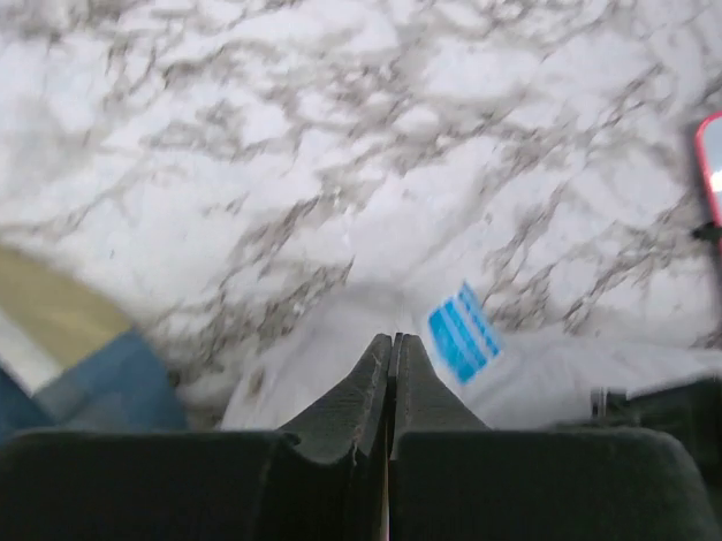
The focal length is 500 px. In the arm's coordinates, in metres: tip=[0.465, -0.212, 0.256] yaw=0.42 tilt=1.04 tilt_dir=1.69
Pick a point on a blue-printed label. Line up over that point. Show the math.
Blue-printed label: pixel (463, 334)
Spot straight below the gripper: (264, 338)
Offset right in the image: about 0.081 m
Offset up in the image: about 0.002 m
Image right, in the arm's axes = (cos(yaw), sin(yaw)) = (cos(0.42), sin(0.42)) = (0.913, 0.408)
Image up, in the arm's axes = (-sin(yaw), cos(yaw)) = (-0.408, 0.913)
Move = offset right * image right + offset up * image up = 0.081 * (0.913, 0.408) + 0.002 * (-0.408, 0.913) = (0.073, 0.035) m
New position = tip + move = (0.465, -0.212) + (0.073, 0.035) = (0.538, -0.177) m
Distance to move = sqrt(0.073^2 + 0.035^2) = 0.081 m
Lined up to begin with (within 0.02 m)? 0.081 >= 0.02, so no
